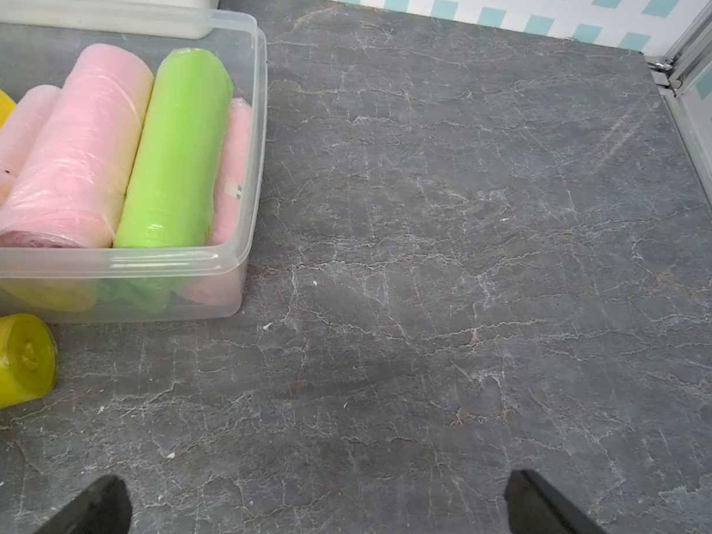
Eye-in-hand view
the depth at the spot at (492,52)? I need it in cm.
That's 48.5 cm.

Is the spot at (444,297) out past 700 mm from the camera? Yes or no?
no

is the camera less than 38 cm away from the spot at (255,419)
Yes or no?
yes

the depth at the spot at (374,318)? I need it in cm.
I'd estimate 28.8 cm.

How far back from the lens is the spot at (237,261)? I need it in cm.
Its depth is about 19.1 cm.

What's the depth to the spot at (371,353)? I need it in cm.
27.5 cm or so.

